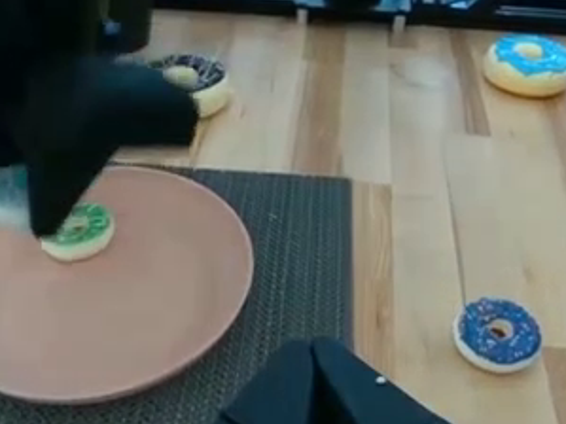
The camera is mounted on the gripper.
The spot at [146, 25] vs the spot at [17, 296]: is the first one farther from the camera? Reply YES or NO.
YES
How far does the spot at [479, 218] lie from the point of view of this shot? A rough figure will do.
46cm
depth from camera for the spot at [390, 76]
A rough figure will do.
62cm
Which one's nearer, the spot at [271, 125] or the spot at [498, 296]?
the spot at [498, 296]
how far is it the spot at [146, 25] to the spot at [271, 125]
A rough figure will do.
20cm
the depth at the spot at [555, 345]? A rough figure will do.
37cm
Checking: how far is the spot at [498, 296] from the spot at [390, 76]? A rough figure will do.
29cm
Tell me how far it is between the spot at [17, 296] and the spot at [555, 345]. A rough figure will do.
33cm
